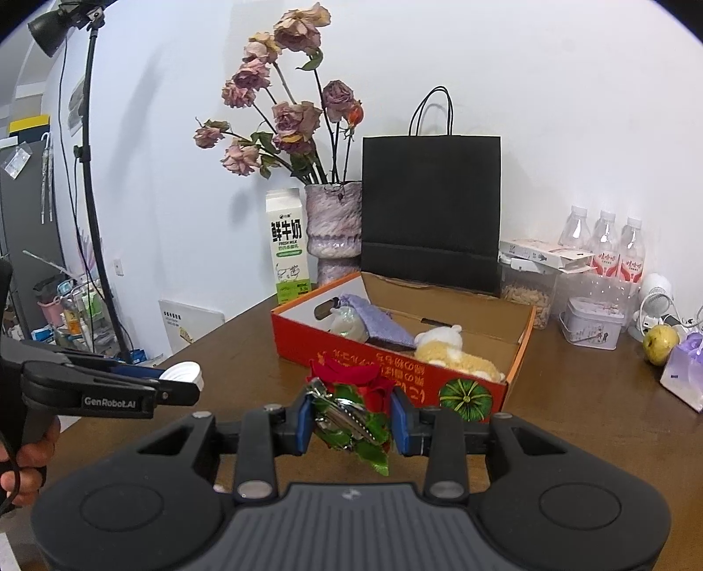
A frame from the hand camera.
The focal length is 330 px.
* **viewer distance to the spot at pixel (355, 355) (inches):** 14.8
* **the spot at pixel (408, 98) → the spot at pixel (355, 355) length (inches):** 20.6
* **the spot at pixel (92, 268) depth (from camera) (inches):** 55.9
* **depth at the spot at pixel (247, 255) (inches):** 34.9
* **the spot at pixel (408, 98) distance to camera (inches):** 21.4
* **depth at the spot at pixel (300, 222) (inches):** 24.0
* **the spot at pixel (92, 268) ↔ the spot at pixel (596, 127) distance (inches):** 86.6
